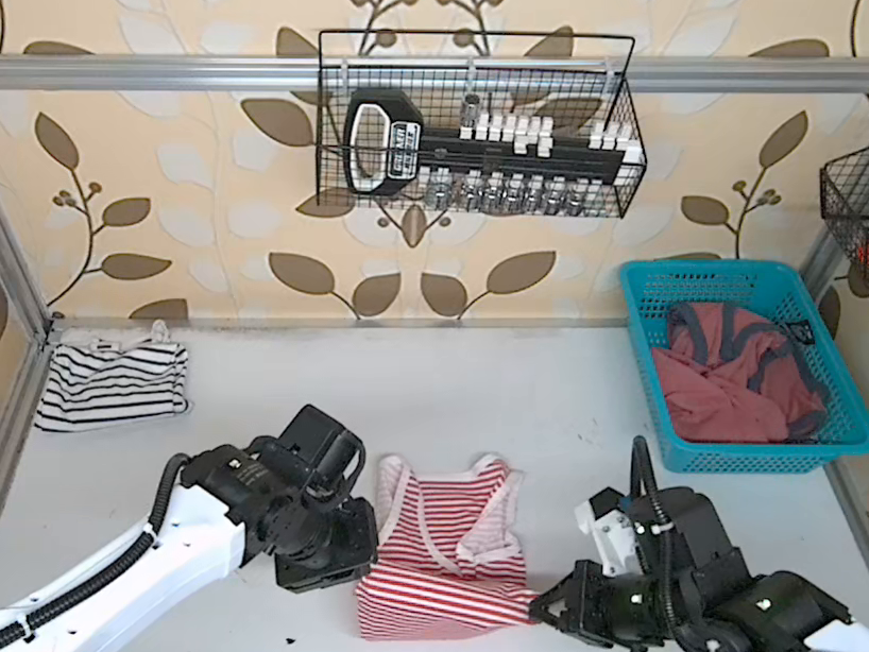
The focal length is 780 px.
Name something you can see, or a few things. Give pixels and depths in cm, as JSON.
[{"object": "black white striped tank top", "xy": [91, 379], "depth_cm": 113.2}, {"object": "teal plastic basket", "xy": [748, 374], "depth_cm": 108.9}, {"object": "dark red tank top", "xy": [727, 375], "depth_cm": 108.1}, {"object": "black vial rack", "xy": [498, 163], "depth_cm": 84.9}]
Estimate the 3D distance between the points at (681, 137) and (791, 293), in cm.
31.1
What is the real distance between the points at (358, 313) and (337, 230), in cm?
16.5
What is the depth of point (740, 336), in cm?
109.8
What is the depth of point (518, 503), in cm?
102.5
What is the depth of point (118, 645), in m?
0.497
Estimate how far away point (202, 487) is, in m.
0.568
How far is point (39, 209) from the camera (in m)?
1.110
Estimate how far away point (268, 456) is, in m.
0.645
